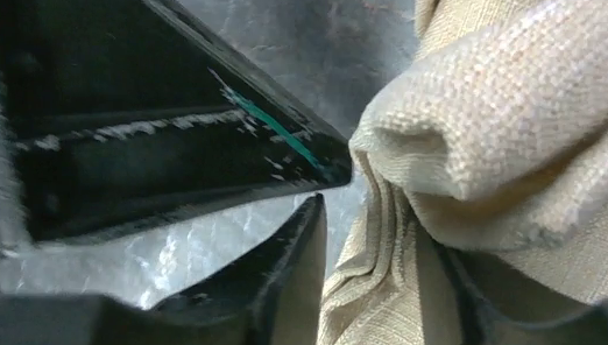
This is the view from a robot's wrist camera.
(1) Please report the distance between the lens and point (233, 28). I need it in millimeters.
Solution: Point (233, 28) sits about 187 mm away.
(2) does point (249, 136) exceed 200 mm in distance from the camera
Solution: Nope.
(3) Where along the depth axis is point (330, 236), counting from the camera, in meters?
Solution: About 0.177 m from the camera.
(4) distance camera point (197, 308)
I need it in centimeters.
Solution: Approximately 7.2 cm.
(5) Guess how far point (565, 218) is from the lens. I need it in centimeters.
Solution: Maybe 9.0 cm.
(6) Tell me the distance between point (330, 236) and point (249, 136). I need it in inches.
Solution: That's roughly 2.4 in.
